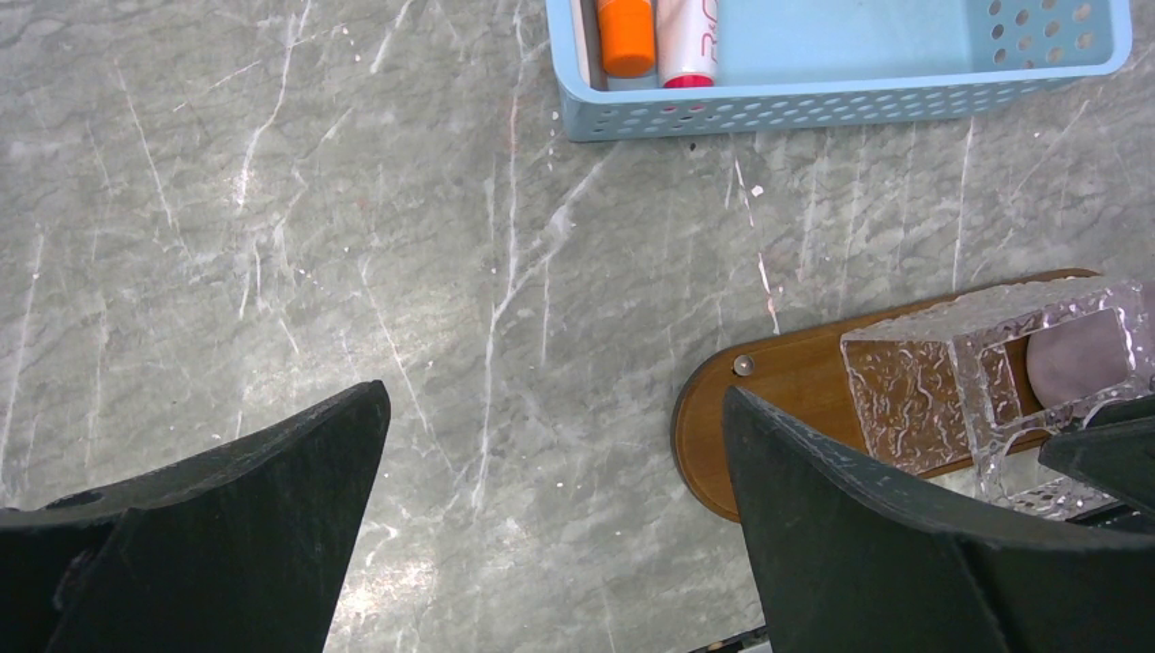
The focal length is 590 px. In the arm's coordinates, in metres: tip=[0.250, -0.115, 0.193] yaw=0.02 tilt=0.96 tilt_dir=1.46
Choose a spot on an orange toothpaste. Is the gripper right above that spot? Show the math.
Orange toothpaste: at (619, 57)
Spot straight below the gripper: (508, 382)
Gap right in the image ≈ 0.055 m
Gap up in the image ≈ 0.176 m
Image right, in the arm's axes = (cos(yaw), sin(yaw)) = (cos(0.02), sin(0.02)) = (1.000, 0.020)
Image up, in the arm's axes = (-sin(yaw), cos(yaw)) = (-0.020, 1.000)
Move = gap right · image right + gap up · image up = 0.055 · (1.000, 0.020) + 0.176 · (-0.020, 1.000) = (0.051, 0.177) m
Target = tip + move = (0.250, -0.115) + (0.051, 0.177) = (0.301, 0.062) m
Distance to move = √(0.051² + 0.177²) = 0.184 m
Lined up (within 0.02 m)? 0.184 ≥ 0.02, so no
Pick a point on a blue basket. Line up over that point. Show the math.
Blue basket: at (868, 61)
Spot straight below the gripper: (508, 382)
Gap right in the image ≈ 0.218 m
Gap up in the image ≈ 0.199 m
Image right, in the arm's axes = (cos(yaw), sin(yaw)) = (cos(0.02), sin(0.02)) = (1.000, 0.020)
Image up, in the arm's axes = (-sin(yaw), cos(yaw)) = (-0.020, 1.000)
Move = gap right · image right + gap up · image up = 0.218 · (1.000, 0.020) + 0.199 · (-0.020, 1.000) = (0.214, 0.203) m
Target = tip + move = (0.250, -0.115) + (0.214, 0.203) = (0.464, 0.088) m
Distance to move = √(0.214² + 0.203²) = 0.295 m
Lined up already (within 0.02 m)? 0.295 ≥ 0.02, so no
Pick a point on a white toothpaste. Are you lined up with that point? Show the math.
White toothpaste: at (695, 57)
Spot straight below the gripper: (508, 382)
Gap right in the image ≈ 0.093 m
Gap up in the image ≈ 0.173 m
Image right, in the arm's axes = (cos(yaw), sin(yaw)) = (cos(0.02), sin(0.02)) = (1.000, 0.020)
Image up, in the arm's axes = (-sin(yaw), cos(yaw)) = (-0.020, 1.000)
Move = gap right · image right + gap up · image up = 0.093 · (1.000, 0.020) + 0.173 · (-0.020, 1.000) = (0.090, 0.175) m
Target = tip + move = (0.250, -0.115) + (0.090, 0.175) = (0.340, 0.060) m
Distance to move = √(0.090² + 0.175²) = 0.197 m
Lined up (within 0.02 m)? 0.197 ≥ 0.02, so no
